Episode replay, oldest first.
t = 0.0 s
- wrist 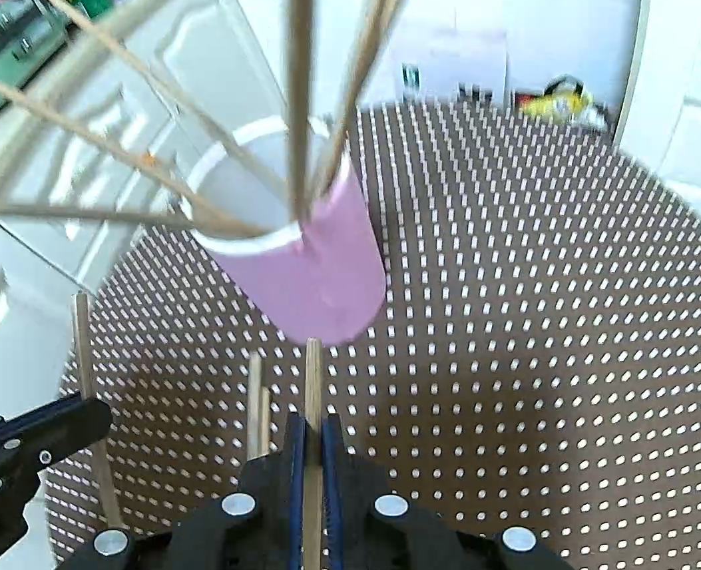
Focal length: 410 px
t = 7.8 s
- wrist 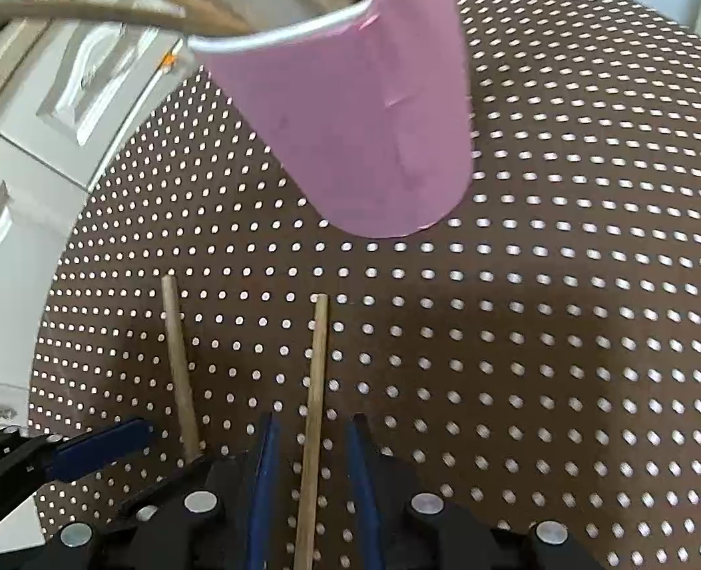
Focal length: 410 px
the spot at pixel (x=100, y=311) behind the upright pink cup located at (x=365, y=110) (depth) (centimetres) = 10
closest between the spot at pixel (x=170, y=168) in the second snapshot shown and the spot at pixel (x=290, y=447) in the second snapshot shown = spot at pixel (x=290, y=447) in the second snapshot shown
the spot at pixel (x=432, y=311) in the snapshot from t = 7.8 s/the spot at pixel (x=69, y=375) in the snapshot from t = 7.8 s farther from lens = spot at pixel (x=69, y=375) in the snapshot from t = 7.8 s
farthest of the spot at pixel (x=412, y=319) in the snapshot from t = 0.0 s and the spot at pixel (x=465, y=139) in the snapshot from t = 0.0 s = spot at pixel (x=465, y=139) in the snapshot from t = 0.0 s
